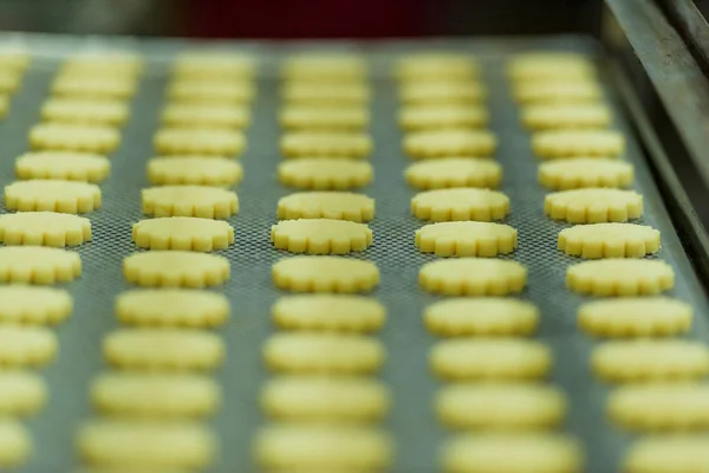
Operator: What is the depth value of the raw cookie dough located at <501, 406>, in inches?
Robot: That's 32.4 inches.
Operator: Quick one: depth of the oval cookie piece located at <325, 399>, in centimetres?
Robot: About 82.6 centimetres.
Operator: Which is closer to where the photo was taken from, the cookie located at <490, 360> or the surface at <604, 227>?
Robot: Pretty sure it's the cookie located at <490, 360>.
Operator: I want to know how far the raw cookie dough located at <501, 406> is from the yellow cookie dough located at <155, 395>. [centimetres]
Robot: It's about 14.8 centimetres.
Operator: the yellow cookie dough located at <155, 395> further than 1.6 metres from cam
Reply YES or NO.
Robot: NO
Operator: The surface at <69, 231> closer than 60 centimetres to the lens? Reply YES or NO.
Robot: NO
